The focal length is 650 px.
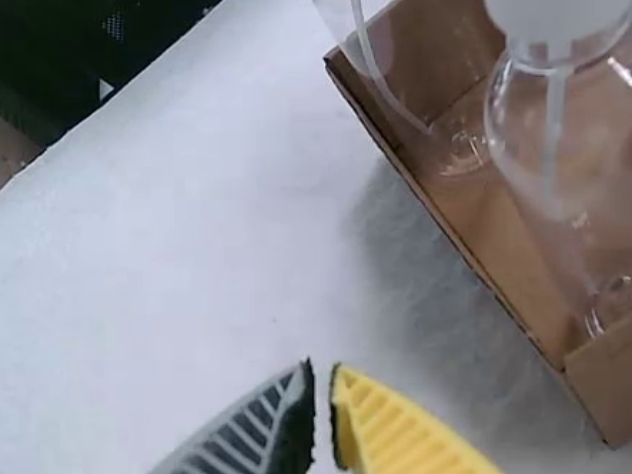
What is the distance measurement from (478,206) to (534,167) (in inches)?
3.76

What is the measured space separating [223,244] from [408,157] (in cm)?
8.0

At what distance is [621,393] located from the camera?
12.7 cm

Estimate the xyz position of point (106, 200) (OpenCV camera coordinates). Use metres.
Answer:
(-0.096, -0.017, 0.303)

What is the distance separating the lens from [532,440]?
0.161m

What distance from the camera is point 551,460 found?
156mm

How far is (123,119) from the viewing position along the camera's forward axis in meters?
0.327

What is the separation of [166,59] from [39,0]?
0.180 m

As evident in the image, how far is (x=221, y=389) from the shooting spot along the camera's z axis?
217 millimetres

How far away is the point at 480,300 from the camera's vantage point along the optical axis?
0.187 meters

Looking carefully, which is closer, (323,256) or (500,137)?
(500,137)

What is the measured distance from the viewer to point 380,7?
17.9 centimetres

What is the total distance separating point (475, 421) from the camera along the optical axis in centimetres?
17.0

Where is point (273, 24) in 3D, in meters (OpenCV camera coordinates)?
(-0.020, -0.098, 0.305)

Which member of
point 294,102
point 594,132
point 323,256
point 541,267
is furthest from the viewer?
point 294,102

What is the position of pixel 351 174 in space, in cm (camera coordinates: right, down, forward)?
(1.3, -2.3, 23.6)

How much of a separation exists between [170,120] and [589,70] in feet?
0.789

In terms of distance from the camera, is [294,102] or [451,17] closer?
[451,17]

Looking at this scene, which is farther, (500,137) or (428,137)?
(428,137)

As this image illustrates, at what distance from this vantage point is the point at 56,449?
24.2cm

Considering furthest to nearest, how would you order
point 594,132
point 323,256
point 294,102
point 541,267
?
1. point 294,102
2. point 323,256
3. point 541,267
4. point 594,132

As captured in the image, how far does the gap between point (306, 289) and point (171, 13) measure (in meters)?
0.355

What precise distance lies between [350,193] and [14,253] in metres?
0.182
